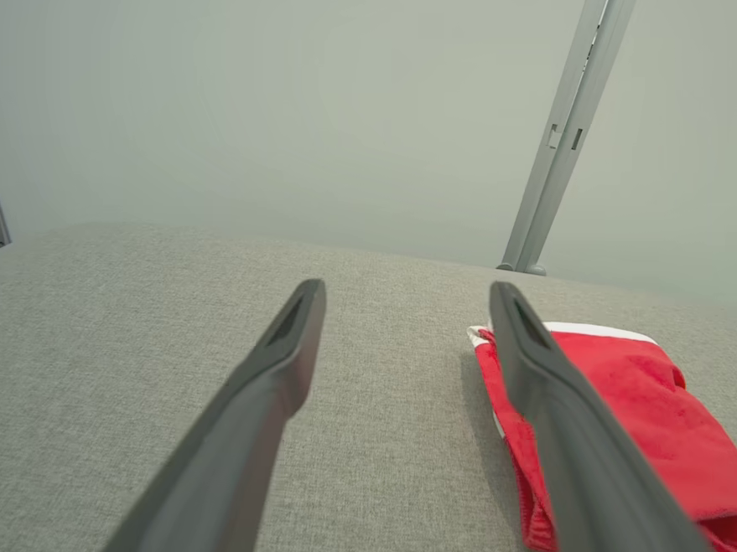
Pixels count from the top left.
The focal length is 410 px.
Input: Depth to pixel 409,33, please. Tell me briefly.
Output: It's 60.0 cm away.
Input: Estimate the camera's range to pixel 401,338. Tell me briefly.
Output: 32.0 cm from the camera.
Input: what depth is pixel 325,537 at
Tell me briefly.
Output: The depth is 19.4 cm.
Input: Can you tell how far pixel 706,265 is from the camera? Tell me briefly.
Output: The camera is 76.0 cm from pixel 706,265.
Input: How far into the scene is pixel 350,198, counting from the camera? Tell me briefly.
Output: Looks like 73.6 cm.
